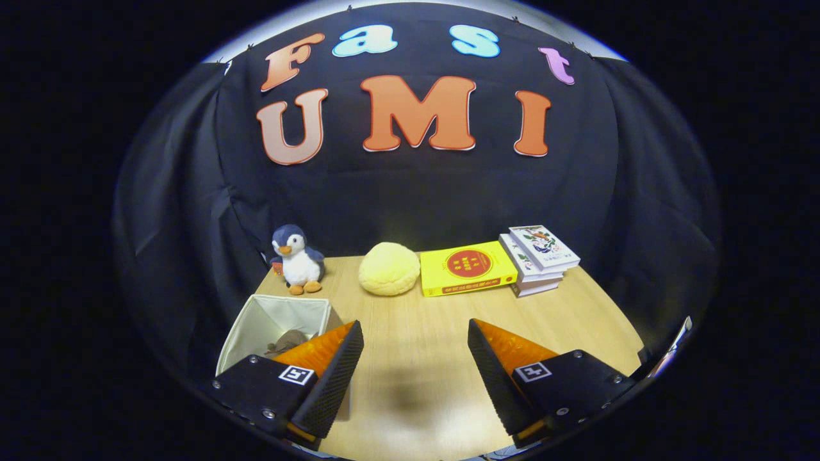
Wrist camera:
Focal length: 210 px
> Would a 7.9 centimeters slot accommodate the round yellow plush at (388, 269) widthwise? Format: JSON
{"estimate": false}
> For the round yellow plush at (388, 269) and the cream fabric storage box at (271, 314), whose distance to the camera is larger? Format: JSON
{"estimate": "round yellow plush"}
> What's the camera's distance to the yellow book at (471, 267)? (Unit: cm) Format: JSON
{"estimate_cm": 57.2}
